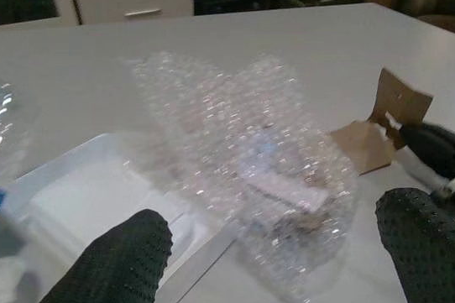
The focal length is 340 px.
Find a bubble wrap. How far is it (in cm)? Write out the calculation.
Location: (252, 155)
Opposite edges: (150, 56), (343, 237)
Size in pixels = √((343 − 150)² + (237 − 56)²) = 265 px
Actual size ≈ 19.6 cm
Depth = focal length × actual size / size in pixels = 340 × 19.6 / 265 = 25.1 cm
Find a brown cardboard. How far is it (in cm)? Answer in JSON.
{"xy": [400, 104], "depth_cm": 31.1}
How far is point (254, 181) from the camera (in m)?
0.25
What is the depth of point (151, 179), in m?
0.24
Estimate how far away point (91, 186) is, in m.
0.23
